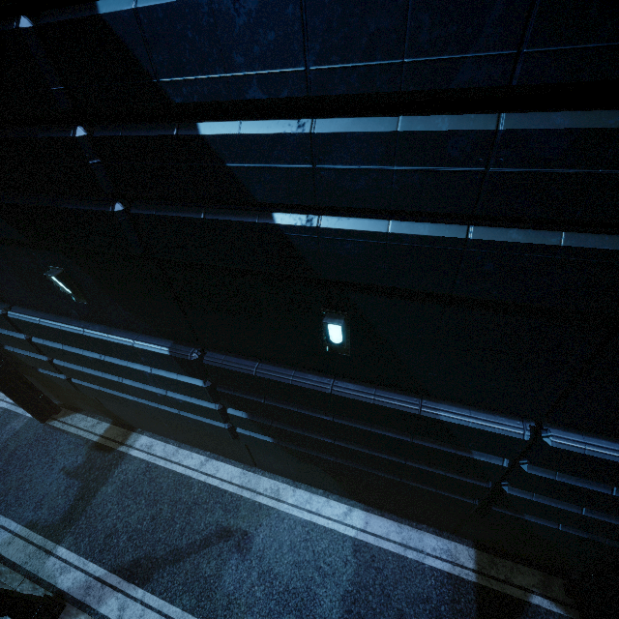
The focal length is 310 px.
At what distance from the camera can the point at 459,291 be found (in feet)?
11.0

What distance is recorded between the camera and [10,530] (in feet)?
31.3

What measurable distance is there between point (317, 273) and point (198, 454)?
9768mm

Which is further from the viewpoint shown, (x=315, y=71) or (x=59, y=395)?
(x=59, y=395)

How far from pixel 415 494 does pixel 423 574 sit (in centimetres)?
276

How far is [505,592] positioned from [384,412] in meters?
6.65

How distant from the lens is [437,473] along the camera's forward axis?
6125mm

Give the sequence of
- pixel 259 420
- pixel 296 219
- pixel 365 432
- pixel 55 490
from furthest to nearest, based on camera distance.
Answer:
1. pixel 55 490
2. pixel 259 420
3. pixel 365 432
4. pixel 296 219

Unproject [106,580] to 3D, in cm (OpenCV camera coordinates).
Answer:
(-551, 738, 841)

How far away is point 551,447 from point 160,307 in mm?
6812

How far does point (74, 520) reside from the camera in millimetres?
9578

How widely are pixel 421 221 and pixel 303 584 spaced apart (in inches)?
373

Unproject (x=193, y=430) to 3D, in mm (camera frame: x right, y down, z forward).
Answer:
(-3673, 3858, 9836)

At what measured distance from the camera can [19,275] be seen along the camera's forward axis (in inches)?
268

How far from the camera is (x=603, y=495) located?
4887 millimetres

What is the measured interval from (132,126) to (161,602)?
1078 cm

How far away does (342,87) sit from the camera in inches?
98.3

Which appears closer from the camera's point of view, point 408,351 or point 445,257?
point 445,257

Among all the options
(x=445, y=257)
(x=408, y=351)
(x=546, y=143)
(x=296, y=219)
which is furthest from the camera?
(x=408, y=351)

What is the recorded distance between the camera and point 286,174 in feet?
10.3

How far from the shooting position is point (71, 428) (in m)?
12.0

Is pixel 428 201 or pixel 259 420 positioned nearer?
pixel 428 201

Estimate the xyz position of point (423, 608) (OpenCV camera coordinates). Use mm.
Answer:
(2754, 7254, 7500)
